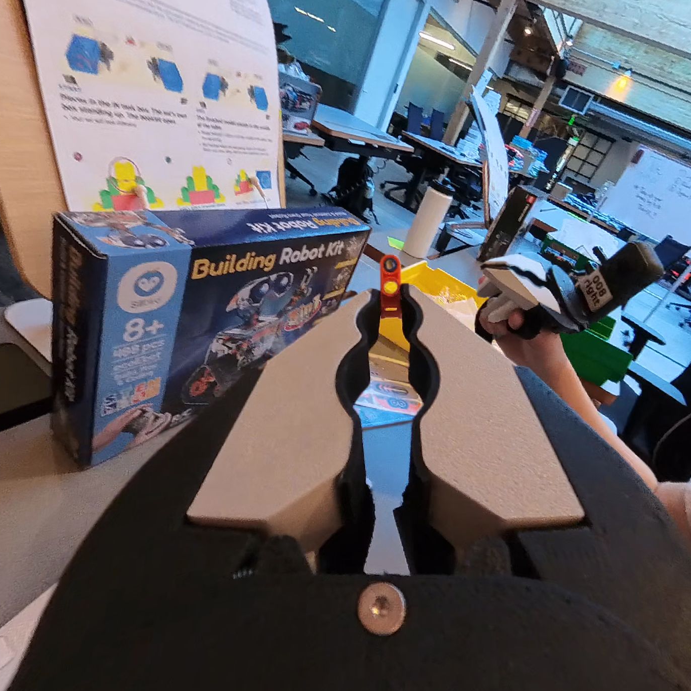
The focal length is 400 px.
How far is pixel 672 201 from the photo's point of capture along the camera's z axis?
9.906 feet

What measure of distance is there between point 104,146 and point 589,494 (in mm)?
430

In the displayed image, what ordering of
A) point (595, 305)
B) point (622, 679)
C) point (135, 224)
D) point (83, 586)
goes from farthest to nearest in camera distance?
point (595, 305) → point (135, 224) → point (83, 586) → point (622, 679)

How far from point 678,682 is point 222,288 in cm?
37.3

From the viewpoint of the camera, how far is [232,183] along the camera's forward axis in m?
0.50

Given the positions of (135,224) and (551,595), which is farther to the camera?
(135,224)

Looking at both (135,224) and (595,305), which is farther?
(595,305)

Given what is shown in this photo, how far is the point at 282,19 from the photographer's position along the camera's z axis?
4.60m

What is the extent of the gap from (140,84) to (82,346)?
23.9cm

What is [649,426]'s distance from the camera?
4.092ft

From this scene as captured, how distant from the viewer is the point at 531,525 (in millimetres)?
61

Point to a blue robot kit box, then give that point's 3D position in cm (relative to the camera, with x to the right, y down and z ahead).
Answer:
(204, 315), at (-12.0, -2.9, 37.9)

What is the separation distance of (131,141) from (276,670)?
0.44 meters

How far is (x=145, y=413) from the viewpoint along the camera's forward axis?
1.347 ft

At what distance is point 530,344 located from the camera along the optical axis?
43.4cm

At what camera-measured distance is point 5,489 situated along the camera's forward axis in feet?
1.21

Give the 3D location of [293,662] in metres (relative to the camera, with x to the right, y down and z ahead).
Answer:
(-0.005, 0.036, 0.049)

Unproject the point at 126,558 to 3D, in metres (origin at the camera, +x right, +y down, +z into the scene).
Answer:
(-0.031, 0.031, 0.065)
